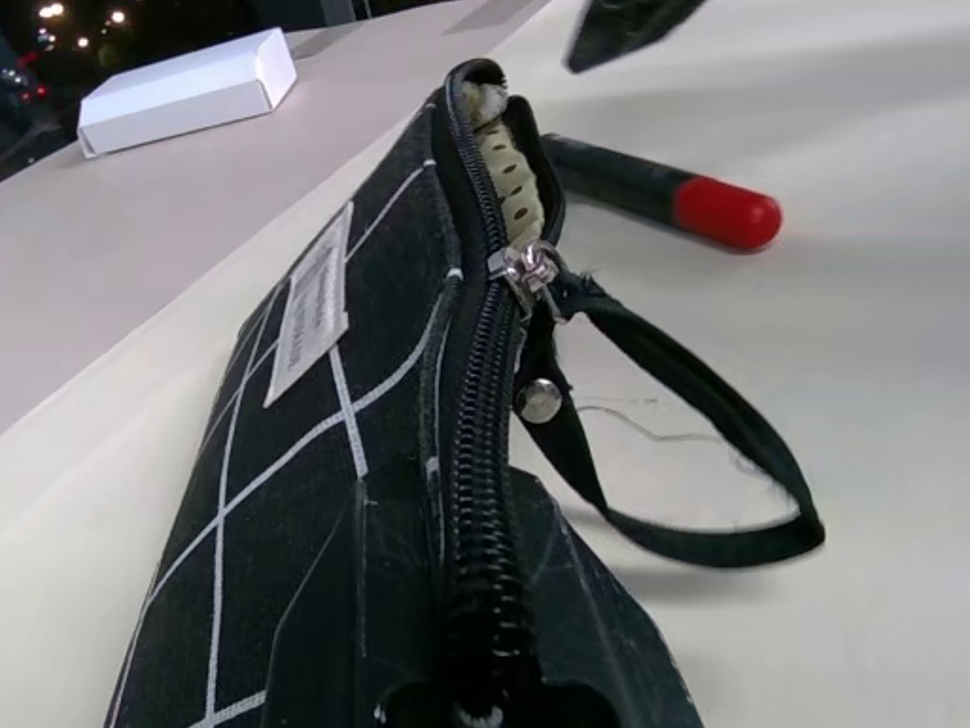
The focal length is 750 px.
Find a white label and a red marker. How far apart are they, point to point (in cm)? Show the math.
White label: at (312, 320), depth ≈ 16.9 cm
Red marker: at (732, 216), depth ≈ 23.9 cm
Offset across the image ≈ 13.8 cm
Depth offset = 23.9 − 16.9 = 7.0 cm
Total distance = √(offset across the image² + depth offset²) = √(13.8² + 7.0²) = 15.5 cm
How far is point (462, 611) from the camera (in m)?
0.068
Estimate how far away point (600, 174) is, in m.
0.290
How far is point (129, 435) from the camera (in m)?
0.263
